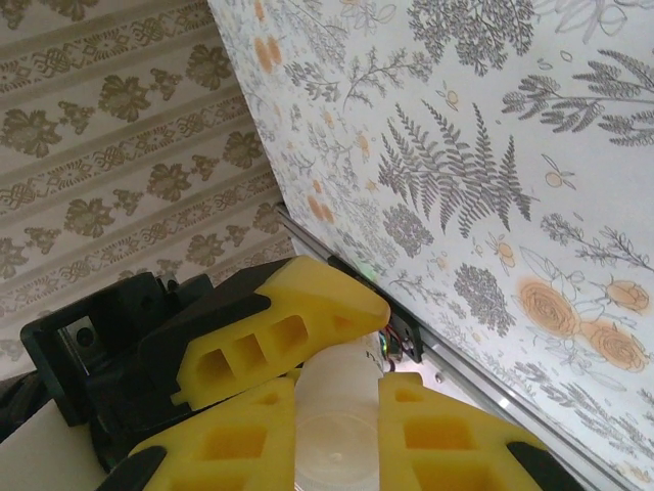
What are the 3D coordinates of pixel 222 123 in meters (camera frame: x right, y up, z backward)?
(-0.183, 0.207, -0.676)

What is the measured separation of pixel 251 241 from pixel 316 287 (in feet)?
2.179

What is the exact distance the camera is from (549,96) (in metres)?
0.180

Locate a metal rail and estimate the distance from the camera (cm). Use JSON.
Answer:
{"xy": [480, 378], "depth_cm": 38.0}

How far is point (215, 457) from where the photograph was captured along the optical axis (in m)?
0.068

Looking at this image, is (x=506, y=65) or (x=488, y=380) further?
(x=488, y=380)

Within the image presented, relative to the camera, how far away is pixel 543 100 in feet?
0.600

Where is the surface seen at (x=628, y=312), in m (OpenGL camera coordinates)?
(0.151, -0.034, -0.199)

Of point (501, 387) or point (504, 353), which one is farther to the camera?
point (501, 387)

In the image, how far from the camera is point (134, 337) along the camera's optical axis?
0.144 metres

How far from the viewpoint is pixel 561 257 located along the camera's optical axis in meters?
0.220

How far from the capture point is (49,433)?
4.66 inches

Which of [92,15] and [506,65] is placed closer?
[506,65]

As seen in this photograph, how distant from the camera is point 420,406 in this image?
7.5cm

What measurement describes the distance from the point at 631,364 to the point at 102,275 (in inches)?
28.04

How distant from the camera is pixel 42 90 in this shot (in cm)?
55.2

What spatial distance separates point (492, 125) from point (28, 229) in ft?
2.192

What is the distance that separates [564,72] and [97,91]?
0.624 m
